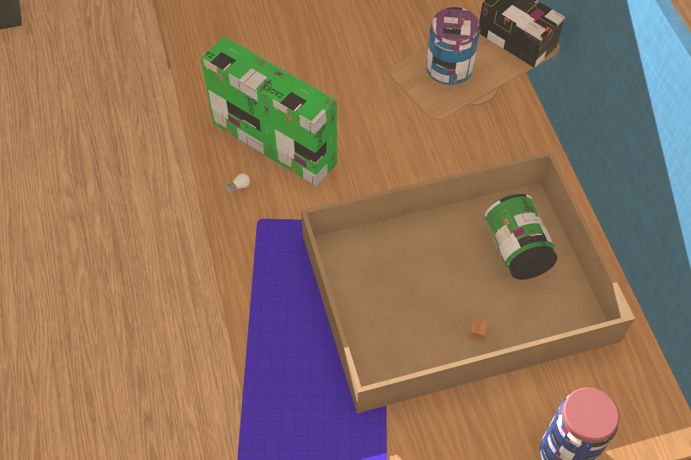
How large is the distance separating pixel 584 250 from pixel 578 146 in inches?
11.86

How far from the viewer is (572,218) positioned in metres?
1.393

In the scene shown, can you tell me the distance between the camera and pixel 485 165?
4.962 ft

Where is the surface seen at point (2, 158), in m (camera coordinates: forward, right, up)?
(2.259, -0.839, 0.175)

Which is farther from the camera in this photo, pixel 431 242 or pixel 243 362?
pixel 431 242

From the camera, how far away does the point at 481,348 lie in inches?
52.44

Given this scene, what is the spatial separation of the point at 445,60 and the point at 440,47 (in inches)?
0.98

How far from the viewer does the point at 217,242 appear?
1432 mm

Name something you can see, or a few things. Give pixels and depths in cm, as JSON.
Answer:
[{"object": "jar", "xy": [520, 236], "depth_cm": 134.5}]

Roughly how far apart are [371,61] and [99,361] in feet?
2.897

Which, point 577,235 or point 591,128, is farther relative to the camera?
point 591,128

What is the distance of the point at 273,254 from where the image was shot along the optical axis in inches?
55.83

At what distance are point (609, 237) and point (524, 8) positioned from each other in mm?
412

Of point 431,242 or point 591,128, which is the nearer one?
point 431,242

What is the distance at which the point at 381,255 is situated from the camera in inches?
55.67

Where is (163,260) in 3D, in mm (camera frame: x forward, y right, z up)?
(2108, -417, -70)

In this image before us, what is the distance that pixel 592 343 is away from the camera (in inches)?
51.75

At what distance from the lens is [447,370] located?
124.2 centimetres
